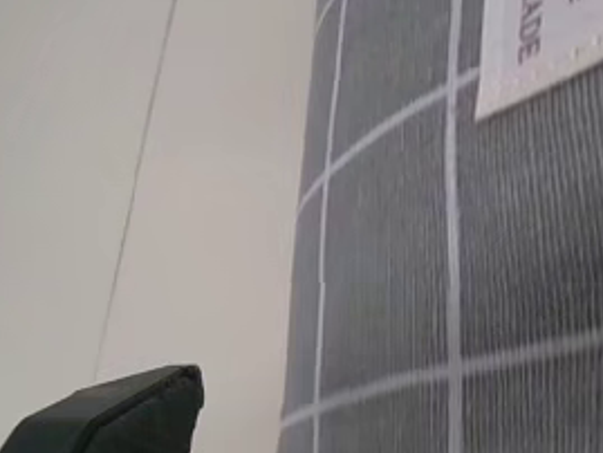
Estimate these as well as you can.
What's the distance to the spot at <552, 200> from the camera position?
A) 10.4 cm
B) 17.4 cm
A)
Range to the spot at <375, 427>?
A) 5.5 cm
B) 19.8 cm
C) 12.9 cm
D) 8.4 cm
C)
Compared with the spot at <117, 335>, is the spot at <462, 407> farther from the camera?
A) Yes
B) No
B)
Check whether the distance from the camera to the spot at <308, 303> is below 6 cm.
A) Yes
B) No
B)
Looking at this photo, what's the depth of the spot at <88, 431>?
A) 7.7 cm
B) 12.1 cm
A)
How much is the distance from the spot at <552, 200> to the spot at <375, 427>?
A) 2.8 cm
B) 4.5 cm
B)
Say how far the spot at <308, 303> is from the spot at <88, 431>.
A) 16.3 cm
B) 8.2 cm
B)
Work out how far the spot at <566, 429> is from the camera's viewpoint.
A) 9.7 cm
B) 43.7 cm
C) 20.6 cm
A)
